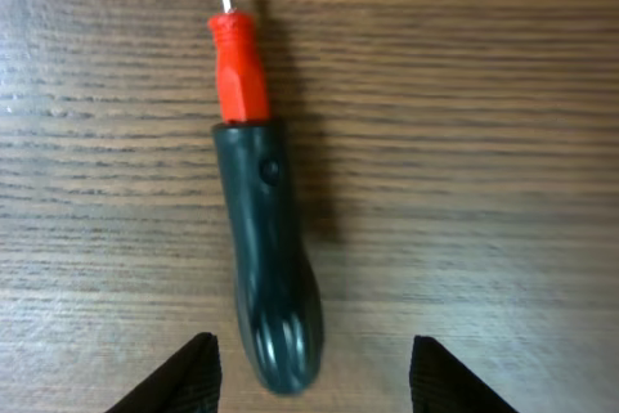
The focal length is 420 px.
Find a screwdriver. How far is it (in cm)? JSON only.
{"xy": [276, 287], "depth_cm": 10.3}
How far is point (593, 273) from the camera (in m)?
0.129
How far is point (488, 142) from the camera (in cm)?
11.5
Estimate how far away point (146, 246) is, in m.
0.120
